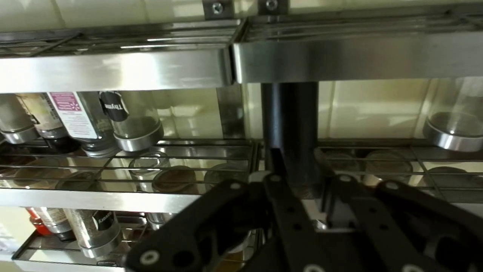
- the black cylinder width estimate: 3.8 cm
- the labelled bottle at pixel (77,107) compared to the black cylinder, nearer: The black cylinder
